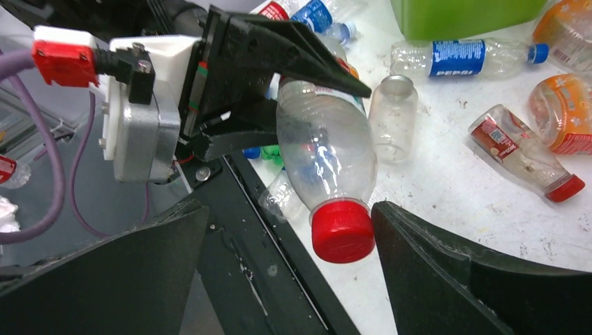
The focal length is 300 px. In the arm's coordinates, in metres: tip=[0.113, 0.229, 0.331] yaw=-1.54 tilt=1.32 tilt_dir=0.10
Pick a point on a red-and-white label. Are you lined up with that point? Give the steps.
Red-and-white label: pixel (492, 139)
Spot straight below the gripper: (355, 273)
Offset right in the picture ≈ 0.208 m
Offset up in the picture ≈ 0.163 m
Picture right, in the arm's axes = (cos(yaw), sin(yaw)) = (cos(-1.54), sin(-1.54)) = (0.031, -1.000)
Picture up, in the arm's axes = (-sin(yaw), cos(yaw)) = (1.000, 0.031)
Move = offset right × picture right + offset up × picture up = 0.208 × (0.031, -1.000) + 0.163 × (1.000, 0.031) = (0.169, -0.203) m
Goal = tip + move = (0.113, 0.229) + (0.169, -0.203) = (0.282, 0.026) m
Length of the move = √(0.169² + (-0.203)²) = 0.264 m
Lined up (within 0.02 m)? 0.264 ≥ 0.02, so no
